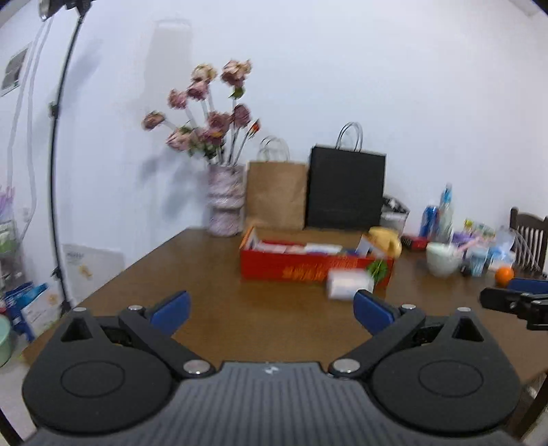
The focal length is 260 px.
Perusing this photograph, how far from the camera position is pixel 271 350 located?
0.31 metres

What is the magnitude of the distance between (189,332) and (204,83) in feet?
2.12

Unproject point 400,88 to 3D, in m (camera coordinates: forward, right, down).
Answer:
(0.809, 0.505, -0.554)

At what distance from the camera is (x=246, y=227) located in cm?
88.5

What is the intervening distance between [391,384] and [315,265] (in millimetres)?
460

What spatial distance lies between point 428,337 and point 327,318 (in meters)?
0.33

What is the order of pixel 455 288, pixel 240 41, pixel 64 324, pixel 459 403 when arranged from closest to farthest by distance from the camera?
pixel 459 403, pixel 64 324, pixel 455 288, pixel 240 41

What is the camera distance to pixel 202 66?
2.070 feet

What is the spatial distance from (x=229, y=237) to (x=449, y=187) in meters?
0.88

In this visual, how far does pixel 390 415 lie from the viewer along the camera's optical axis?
0.04m

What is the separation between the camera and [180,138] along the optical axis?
0.68 metres

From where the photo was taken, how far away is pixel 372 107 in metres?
0.84

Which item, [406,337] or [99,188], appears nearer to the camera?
[406,337]

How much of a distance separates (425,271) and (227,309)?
0.55 meters

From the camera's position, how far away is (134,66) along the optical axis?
82.1cm

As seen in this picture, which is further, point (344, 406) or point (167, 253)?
point (167, 253)

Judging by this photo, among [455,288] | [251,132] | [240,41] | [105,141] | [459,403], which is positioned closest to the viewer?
[459,403]

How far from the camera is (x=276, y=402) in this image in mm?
47

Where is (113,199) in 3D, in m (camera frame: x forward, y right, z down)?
(0.950, -0.693, -0.127)

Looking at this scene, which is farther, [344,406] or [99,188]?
[99,188]

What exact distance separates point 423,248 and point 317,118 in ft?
2.02

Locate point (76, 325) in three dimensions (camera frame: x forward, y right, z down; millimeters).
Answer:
(69, -73, 36)

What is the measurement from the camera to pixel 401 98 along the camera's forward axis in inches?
32.22
